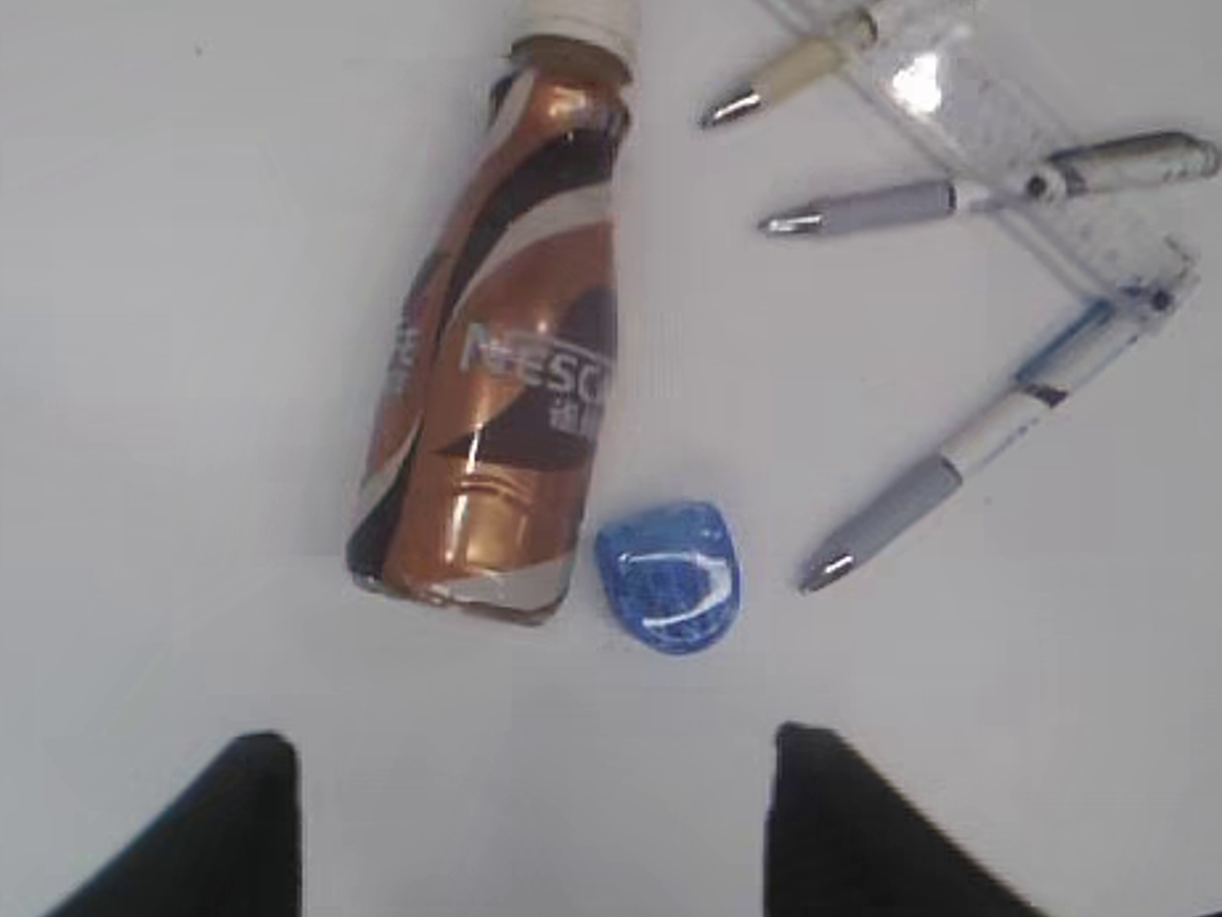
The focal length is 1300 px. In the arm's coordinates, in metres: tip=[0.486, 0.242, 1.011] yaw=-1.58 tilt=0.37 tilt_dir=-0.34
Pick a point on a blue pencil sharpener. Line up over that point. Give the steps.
Blue pencil sharpener: at (671, 576)
Spot straight below the gripper: (425, 601)
Offset right in the picture ≈ 0.070 m
Offset up in the picture ≈ 0.003 m
Picture right, in the arm's axes = (cos(yaw), sin(yaw)) = (cos(-1.58), sin(-1.58)) = (-0.009, -1.000)
Picture up, in the arm's axes = (-sin(yaw), cos(yaw)) = (1.000, -0.009)
Move = offset right · picture right + offset up · picture up = 0.070 · (-0.009, -1.000) + 0.003 · (1.000, -0.009) = (0.002, -0.070) m
Goal = tip + move = (0.486, 0.242) + (0.002, -0.070) = (0.488, 0.172) m
Length of the move = √(0.002² + (-0.070)²) = 0.070 m
Lined up before the move (within 0.02 m)? 0.070 ≥ 0.02, so no
